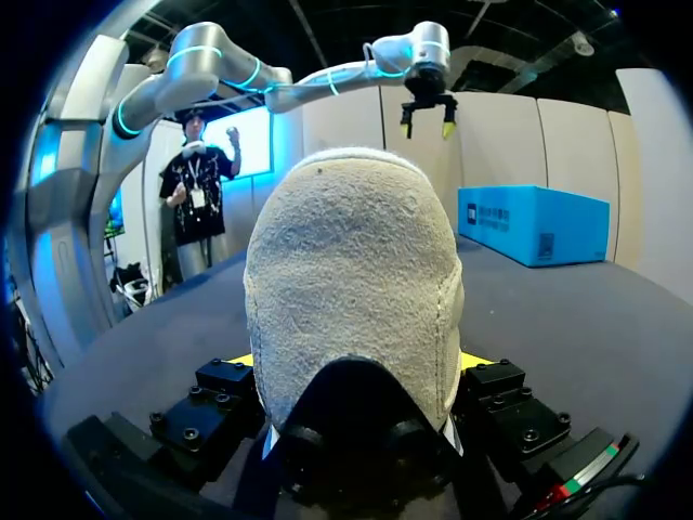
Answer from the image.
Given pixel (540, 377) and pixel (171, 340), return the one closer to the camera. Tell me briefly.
In the depth comparison of pixel (540, 377) and pixel (171, 340), the closer one is pixel (540, 377).
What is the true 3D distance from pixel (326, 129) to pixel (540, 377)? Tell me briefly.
Going straight from pixel (326, 129) to pixel (540, 377) covers 196.9 cm.
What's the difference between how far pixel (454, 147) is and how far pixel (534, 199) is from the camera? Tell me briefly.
Along the optical axis, pixel (454, 147) is offset behind pixel (534, 199) by 131.9 cm.
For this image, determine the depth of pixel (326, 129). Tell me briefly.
In camera coordinates, pixel (326, 129) has a depth of 161.2 cm.
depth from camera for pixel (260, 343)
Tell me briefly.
Measured from the camera, pixel (260, 343) is 6.9 cm away.
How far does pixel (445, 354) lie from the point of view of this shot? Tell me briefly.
Pixel (445, 354) appears at a camera distance of 6.6 cm.
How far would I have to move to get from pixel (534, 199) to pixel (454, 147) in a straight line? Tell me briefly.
The distance from pixel (534, 199) to pixel (454, 147) is 165.9 cm.
